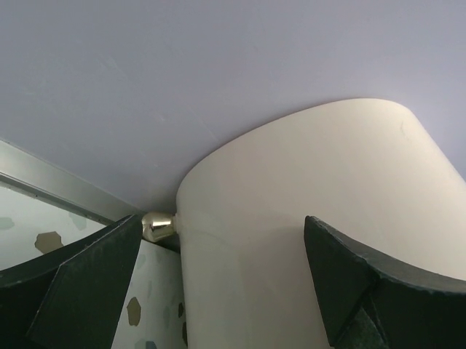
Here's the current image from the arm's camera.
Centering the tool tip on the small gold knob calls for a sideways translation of 0.058 metres to the left.
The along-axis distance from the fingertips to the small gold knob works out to 0.047 metres.
